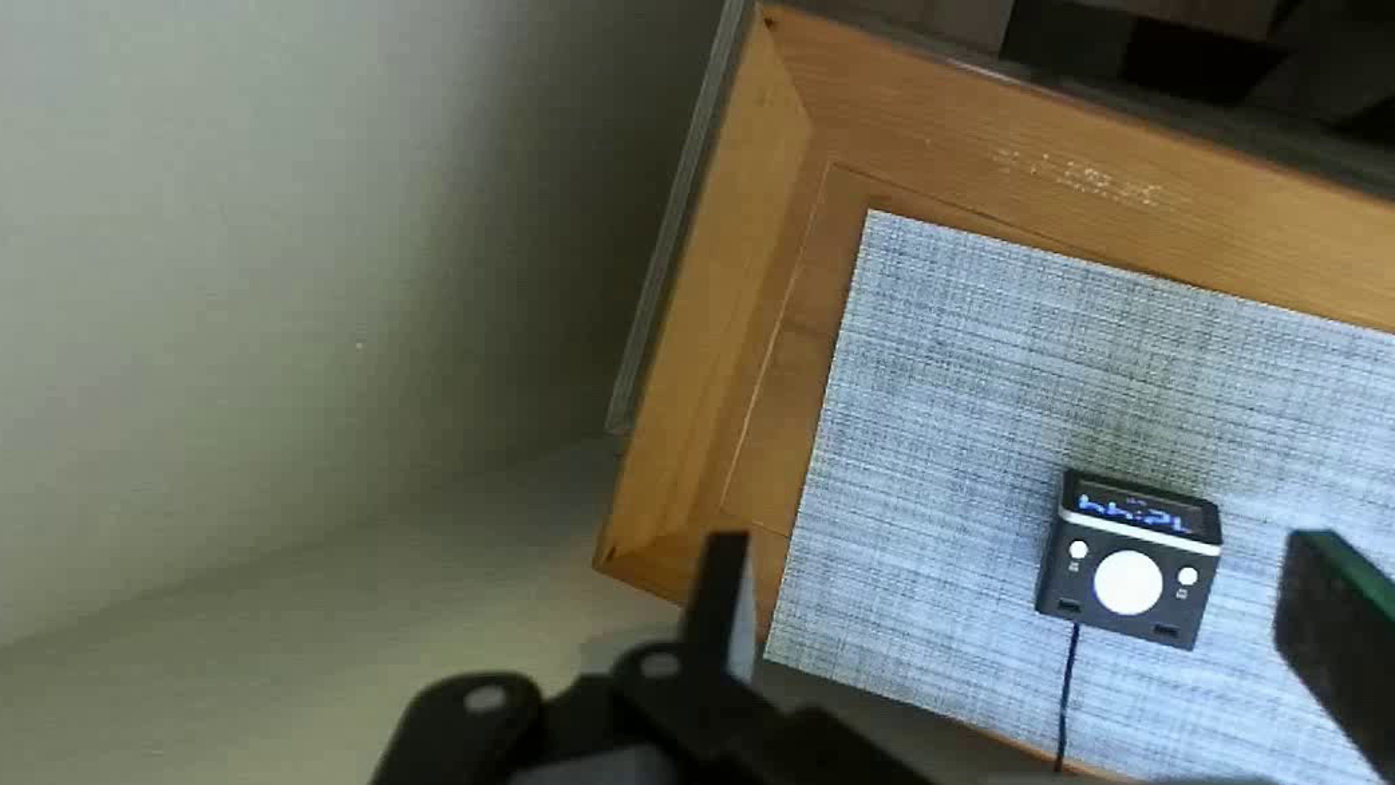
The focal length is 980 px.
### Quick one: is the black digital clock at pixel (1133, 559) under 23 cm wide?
Yep.

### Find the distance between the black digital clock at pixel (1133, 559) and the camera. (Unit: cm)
About 58.3 cm.

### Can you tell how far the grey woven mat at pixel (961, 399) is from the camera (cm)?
About 65.9 cm.

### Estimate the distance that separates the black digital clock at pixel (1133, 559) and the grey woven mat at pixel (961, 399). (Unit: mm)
About 154 mm.

